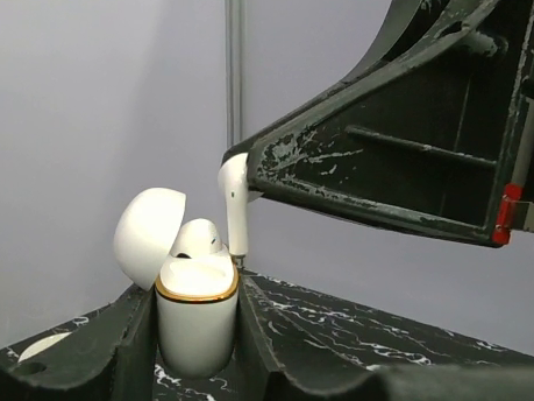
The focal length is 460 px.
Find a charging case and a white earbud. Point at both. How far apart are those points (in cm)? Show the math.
Charging case: pixel (184, 260), depth ≈ 12.0 cm
White earbud: pixel (234, 183), depth ≈ 13.6 cm
Difference across the image ≈ 2.6 cm
Depth difference = 13.6 − 12.0 = 1.6 cm
Straight-line distance = √(difference across the image² + depth difference²) = √(2.6² + 1.6²) = 3.1 cm
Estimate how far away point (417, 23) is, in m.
0.171
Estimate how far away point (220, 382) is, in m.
0.629
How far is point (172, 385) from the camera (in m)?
0.627
